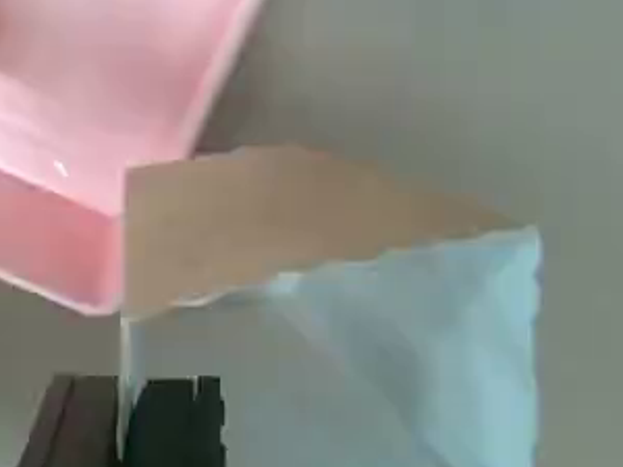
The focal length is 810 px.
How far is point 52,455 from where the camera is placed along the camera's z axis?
4.54 inches

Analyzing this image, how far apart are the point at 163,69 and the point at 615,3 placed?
0.246 m

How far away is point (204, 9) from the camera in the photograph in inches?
16.80

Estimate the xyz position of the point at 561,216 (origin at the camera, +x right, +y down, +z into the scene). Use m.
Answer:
(0.143, -0.011, 0.494)

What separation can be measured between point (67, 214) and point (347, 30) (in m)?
0.188

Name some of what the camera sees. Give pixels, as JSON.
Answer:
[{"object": "held carton", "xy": [343, 308]}]

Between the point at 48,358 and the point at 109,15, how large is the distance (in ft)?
0.726

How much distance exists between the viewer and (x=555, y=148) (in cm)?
47.7

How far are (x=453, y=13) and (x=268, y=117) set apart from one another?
0.375 feet

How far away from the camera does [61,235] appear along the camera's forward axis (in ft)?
1.396

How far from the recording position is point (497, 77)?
45.8 cm

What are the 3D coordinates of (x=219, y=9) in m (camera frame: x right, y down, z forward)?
(-0.050, -0.121, 0.424)

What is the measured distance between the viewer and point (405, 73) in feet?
1.484

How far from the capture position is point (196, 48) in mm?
434

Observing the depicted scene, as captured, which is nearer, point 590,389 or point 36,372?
point 36,372

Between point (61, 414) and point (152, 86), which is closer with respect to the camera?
point (61, 414)

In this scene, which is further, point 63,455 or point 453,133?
point 453,133

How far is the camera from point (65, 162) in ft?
1.481
